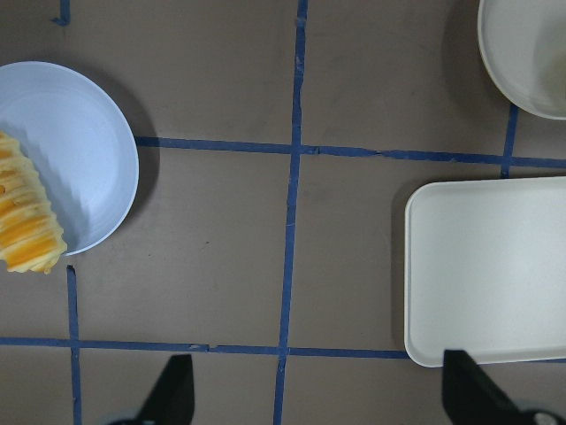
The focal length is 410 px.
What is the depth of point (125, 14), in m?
0.42
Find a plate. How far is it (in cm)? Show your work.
Pixel: (72, 128)
Opposite edges: (30, 62), (116, 227)
Span in the image = sqrt((116 - 30)^2 + (227 - 62)^2) = 186 px
Real span: about 18.4 cm
Distance = focal length * real span / span in the image = 410 * 18.4 / 186 = 40.6 cm
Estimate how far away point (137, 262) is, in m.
0.47
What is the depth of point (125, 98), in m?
0.44
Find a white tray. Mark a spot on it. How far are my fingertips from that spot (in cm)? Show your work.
Where the fingertips would meet: at (315, 363), depth: about 16.0 cm
White tray: at (486, 241), depth: about 47.5 cm
Ahead = object depth - fingertip depth = 47.5 - 16.0 = 31.5 cm
Right of the fingertips: about 22.0 cm
Down from the fingertips: about -2.3 cm
Total distance = sqrt(ahead^2 + right^2 + down^2) = sqrt(31.5^2 + 22.0^2 + (-2.3)^2) = 38.5 cm
